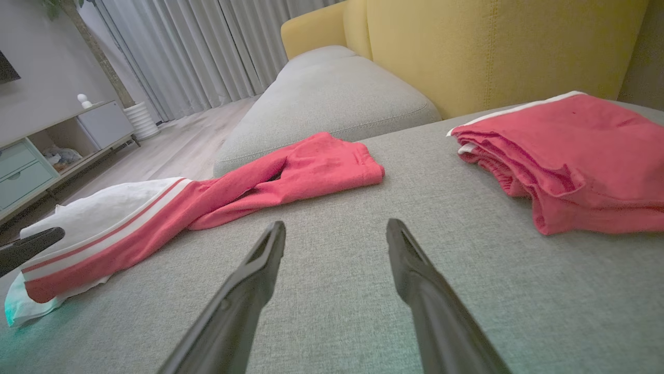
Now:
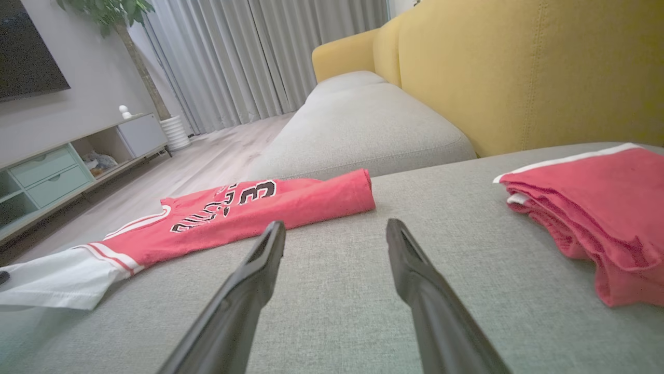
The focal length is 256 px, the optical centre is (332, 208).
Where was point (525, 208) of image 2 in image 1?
[474, 156]
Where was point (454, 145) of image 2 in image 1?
[421, 112]
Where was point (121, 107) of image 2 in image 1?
[80, 96]
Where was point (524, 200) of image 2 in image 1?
[472, 148]
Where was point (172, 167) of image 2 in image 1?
[141, 157]
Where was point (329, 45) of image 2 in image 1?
[298, 19]
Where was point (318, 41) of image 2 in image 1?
[287, 16]
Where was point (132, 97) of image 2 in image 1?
[90, 85]
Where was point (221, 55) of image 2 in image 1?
[183, 34]
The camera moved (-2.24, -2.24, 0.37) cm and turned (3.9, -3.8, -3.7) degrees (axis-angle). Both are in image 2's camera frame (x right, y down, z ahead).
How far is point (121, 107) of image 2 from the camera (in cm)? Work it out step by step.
In image 1: (80, 96)
Lens distortion: too large to triangulate
Estimated depth ≈ 246.4 cm
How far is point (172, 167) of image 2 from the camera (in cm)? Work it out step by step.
In image 1: (141, 157)
Lens distortion: small
With the camera's turn undone = (141, 157) rotated by (-3.9, 3.8, 3.7) degrees = (171, 166)
Parallax in x = 171 - 172 = -1 px, too small to triangulate
Estimated depth ≈ 234.2 cm
